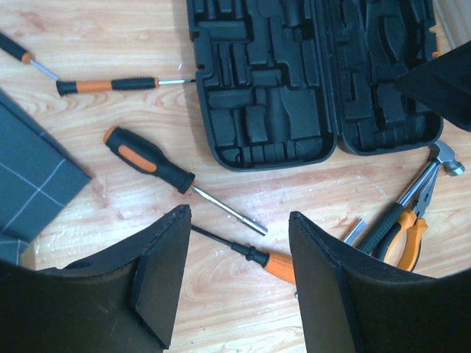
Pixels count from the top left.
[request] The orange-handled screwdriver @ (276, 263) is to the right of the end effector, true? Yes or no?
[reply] Yes.
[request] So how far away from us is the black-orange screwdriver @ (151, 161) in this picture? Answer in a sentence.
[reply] The black-orange screwdriver @ (151, 161) lies at roughly 281 mm from the camera.
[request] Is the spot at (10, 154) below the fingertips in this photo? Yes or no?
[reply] No.
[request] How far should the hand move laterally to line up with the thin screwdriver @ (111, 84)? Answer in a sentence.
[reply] The sideways correction needed to align the end effector with the thin screwdriver @ (111, 84) is 132 mm to the left.
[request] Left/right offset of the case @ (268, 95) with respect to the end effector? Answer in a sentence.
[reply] The side offset from the fingertips to the case @ (268, 95) works out to 28 mm to the right.
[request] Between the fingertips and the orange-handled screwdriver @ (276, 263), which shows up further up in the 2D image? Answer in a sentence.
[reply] The fingertips are further up in the 2D image.
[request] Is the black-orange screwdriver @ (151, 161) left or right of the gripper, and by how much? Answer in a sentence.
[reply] Measured left/right from the fingertips, the black-orange screwdriver @ (151, 161) sits 89 mm to the left.
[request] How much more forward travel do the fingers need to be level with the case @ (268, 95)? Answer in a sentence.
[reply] Measured along the approach axis, the fingertips are short of the case @ (268, 95) by 191 mm.
